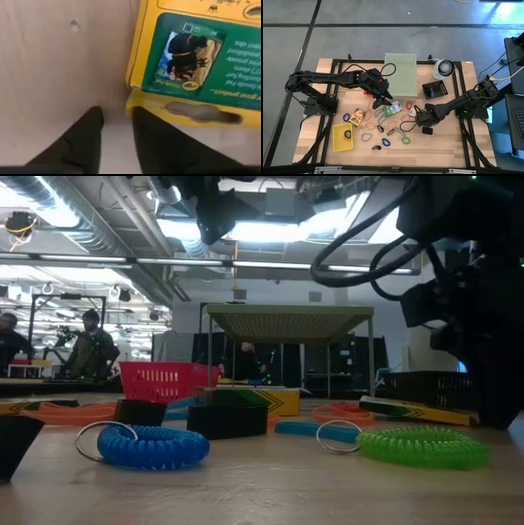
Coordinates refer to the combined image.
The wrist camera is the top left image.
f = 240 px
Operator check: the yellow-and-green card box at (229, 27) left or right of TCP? Right.
